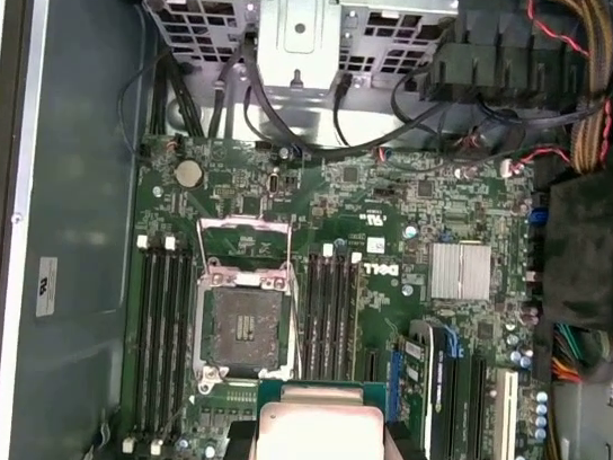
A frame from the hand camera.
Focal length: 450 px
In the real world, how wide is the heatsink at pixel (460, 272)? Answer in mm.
About 46 millimetres
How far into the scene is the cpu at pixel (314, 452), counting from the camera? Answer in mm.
About 149 millimetres
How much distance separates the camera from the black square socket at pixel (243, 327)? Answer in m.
About 0.335 metres
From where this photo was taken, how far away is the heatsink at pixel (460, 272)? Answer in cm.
About 33.3 centimetres
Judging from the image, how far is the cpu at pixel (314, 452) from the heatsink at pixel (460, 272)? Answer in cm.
About 22.5 centimetres
